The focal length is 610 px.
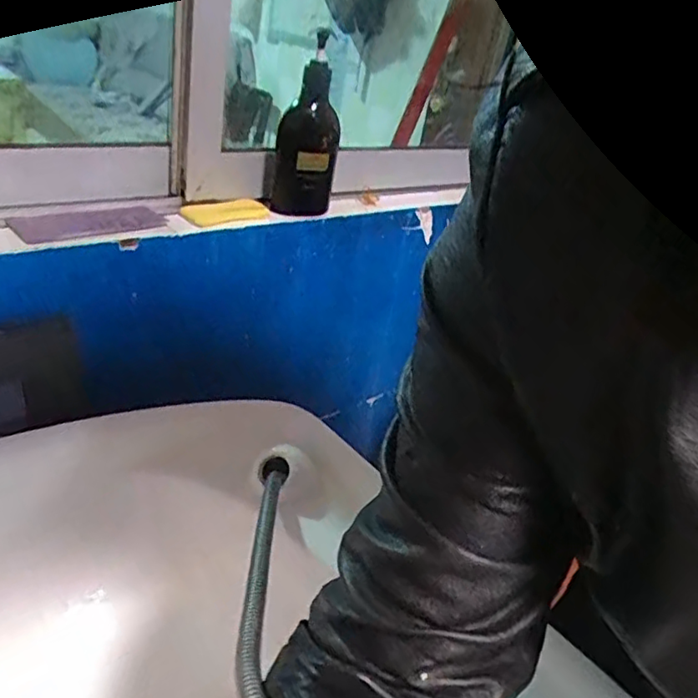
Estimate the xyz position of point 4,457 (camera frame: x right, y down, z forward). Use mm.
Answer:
(-287, 91, 509)

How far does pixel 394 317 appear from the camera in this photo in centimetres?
90.7

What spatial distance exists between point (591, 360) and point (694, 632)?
0.109m

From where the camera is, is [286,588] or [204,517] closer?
[286,588]

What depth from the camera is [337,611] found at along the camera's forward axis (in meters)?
0.272

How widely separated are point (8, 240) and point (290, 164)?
0.979ft

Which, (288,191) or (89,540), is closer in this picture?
(89,540)

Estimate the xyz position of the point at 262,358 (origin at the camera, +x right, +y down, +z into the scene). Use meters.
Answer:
(-0.111, 0.012, 0.784)

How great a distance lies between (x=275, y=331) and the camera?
30.59 inches

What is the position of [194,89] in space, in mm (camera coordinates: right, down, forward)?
(-157, -263, 618)

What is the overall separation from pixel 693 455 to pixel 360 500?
388mm

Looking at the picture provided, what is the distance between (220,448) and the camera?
592mm

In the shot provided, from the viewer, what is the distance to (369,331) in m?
0.888

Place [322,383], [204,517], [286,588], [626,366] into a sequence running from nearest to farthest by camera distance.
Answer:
[626,366] < [286,588] < [204,517] < [322,383]

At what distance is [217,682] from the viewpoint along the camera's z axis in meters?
0.528

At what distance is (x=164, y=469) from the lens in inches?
22.67

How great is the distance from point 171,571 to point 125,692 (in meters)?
0.100

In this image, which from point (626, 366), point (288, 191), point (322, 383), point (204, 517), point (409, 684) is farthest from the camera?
point (322, 383)

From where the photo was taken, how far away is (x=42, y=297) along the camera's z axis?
550mm

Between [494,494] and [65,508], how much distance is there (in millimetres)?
433

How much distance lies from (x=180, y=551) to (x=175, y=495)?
2.03 inches

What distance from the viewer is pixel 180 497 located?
575mm

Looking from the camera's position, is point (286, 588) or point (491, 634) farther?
point (286, 588)
